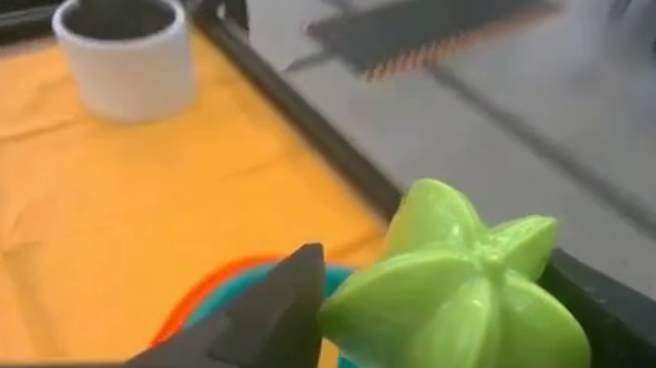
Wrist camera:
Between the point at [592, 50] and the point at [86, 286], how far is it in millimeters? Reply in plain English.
About 2550 mm apart.
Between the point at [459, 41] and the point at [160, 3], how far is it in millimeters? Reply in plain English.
About 2041 mm apart.
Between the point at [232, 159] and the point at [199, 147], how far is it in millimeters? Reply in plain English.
About 30 mm apart.
